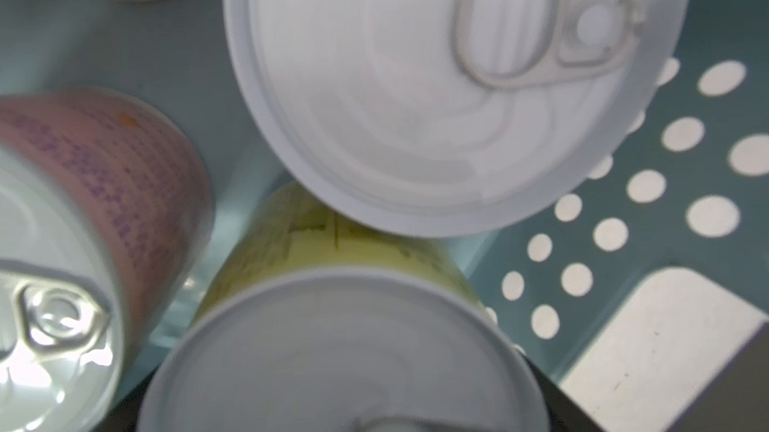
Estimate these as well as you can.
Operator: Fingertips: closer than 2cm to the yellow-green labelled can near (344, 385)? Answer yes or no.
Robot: No
